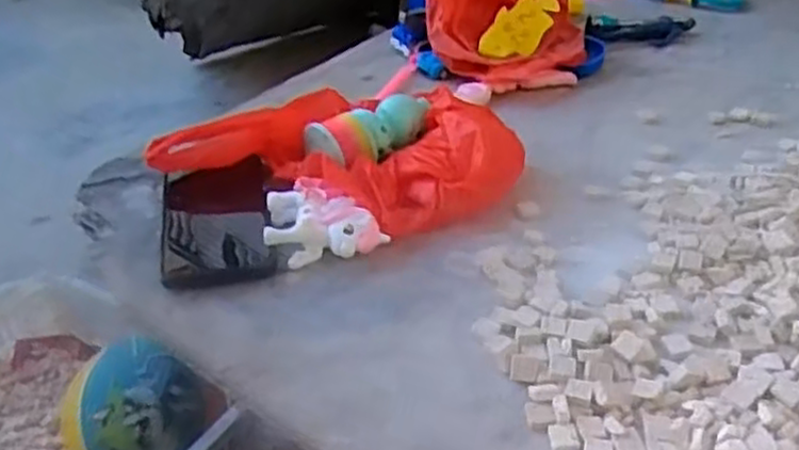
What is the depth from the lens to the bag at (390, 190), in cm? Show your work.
Edge pixels: (145, 161), (526, 154)
Actual size across the line of sight ≈ 30.4 cm
Size in pixels = sqrt((526 - 145)^2 + (161 - 154)^2) = 381 px
Focal length ≈ 800 px
Depth = focal length * actual size / size in pixels = 800 * 30.4 / 381 = 63.8 cm
